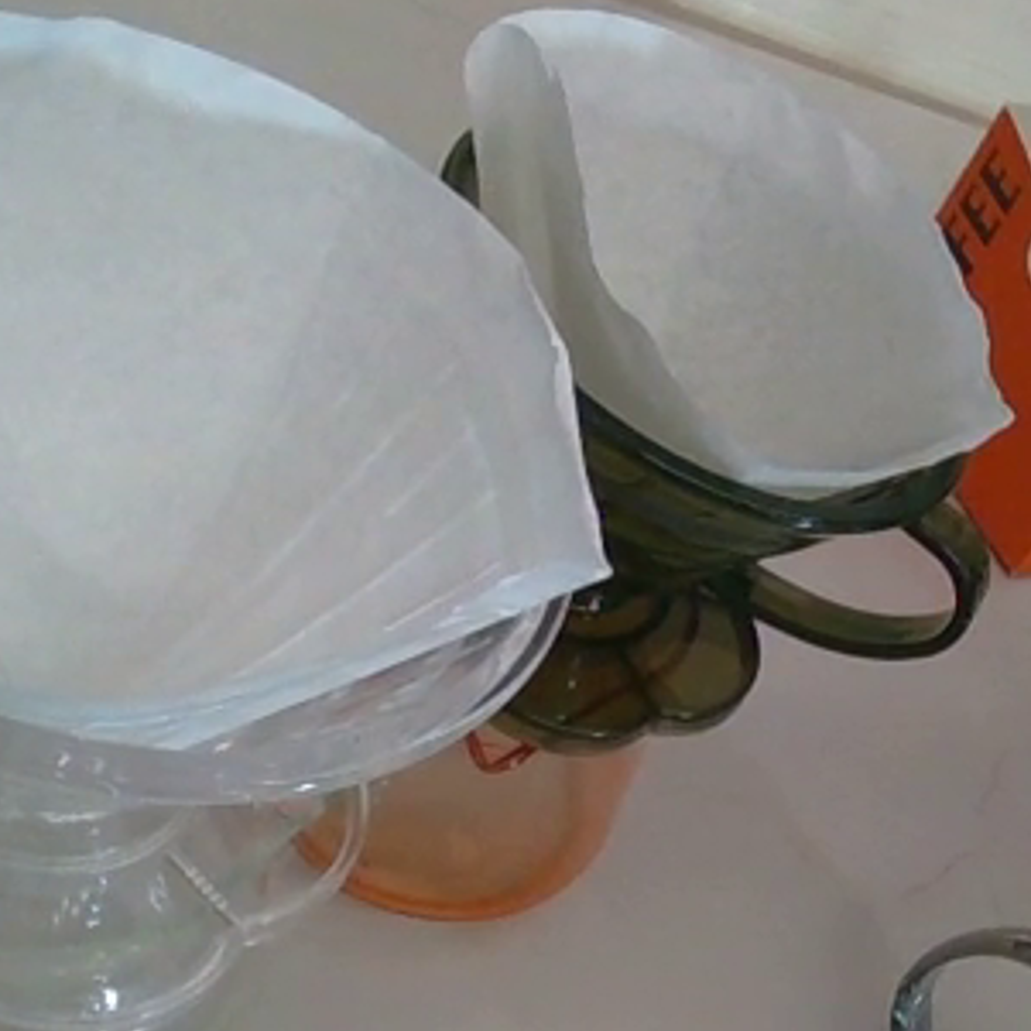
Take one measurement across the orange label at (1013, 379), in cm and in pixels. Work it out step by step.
Actual span ≈ 17.1 cm
Endpoints: (995, 122), (1028, 573)
Span in the image = sqrt((1028 - 995)^2 + (573 - 122)^2) = 452 px
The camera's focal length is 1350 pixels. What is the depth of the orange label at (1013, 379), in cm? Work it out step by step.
Depth = focal length * actual span / span in the image = 1350 * 17.1 / 452 = 51.1 cm
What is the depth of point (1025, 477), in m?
0.527
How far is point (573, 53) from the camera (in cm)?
23.6
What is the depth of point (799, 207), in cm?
26.3
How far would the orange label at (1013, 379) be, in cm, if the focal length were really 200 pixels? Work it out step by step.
Depth = focal length * actual span / span in the image = 200 * 17.1 / 452 = 7.6 cm
